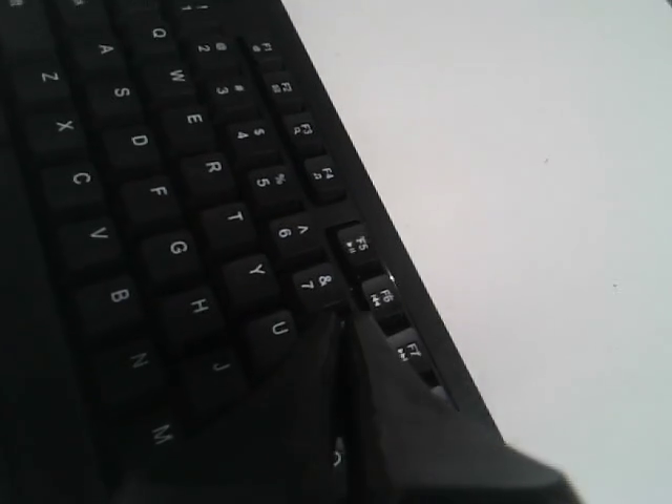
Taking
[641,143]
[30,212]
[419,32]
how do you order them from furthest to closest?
[641,143], [419,32], [30,212]

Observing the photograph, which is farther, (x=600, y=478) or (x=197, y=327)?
(x=600, y=478)

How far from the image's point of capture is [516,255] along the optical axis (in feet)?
0.754

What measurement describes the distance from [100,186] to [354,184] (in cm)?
8.3

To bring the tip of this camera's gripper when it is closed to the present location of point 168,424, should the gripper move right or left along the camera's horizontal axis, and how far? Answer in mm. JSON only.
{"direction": "left", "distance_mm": 44}

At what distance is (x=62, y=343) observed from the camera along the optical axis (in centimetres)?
13.2

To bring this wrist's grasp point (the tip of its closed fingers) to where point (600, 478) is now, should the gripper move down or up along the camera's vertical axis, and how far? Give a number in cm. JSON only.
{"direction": "down", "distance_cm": 5.8}

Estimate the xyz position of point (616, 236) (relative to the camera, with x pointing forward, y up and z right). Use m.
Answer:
(0.257, -0.002, 0.139)

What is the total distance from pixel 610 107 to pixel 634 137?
0.022 m

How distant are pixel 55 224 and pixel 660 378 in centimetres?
24.3

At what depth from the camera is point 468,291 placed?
0.698 ft

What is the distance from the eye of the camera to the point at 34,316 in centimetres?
13.3

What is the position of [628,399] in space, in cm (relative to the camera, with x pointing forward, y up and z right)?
(21.5, -6.9, 12.1)

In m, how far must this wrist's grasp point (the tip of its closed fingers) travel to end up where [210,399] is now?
0.040

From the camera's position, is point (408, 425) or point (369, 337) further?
point (369, 337)

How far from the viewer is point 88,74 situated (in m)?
0.169

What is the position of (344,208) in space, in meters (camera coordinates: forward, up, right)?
(0.182, 0.008, 0.003)

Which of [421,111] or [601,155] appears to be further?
[601,155]

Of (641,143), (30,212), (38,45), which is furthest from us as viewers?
(641,143)

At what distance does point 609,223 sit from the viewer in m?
0.260

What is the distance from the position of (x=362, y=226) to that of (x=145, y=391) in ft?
0.274

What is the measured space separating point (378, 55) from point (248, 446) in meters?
0.227

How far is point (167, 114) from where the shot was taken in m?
0.170

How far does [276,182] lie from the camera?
0.568 ft

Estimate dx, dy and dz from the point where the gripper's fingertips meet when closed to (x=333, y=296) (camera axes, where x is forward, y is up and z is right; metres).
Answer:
(0.041, 0.014, -0.002)

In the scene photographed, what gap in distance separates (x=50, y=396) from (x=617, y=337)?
8.58 inches

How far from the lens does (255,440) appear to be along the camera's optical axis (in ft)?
0.208
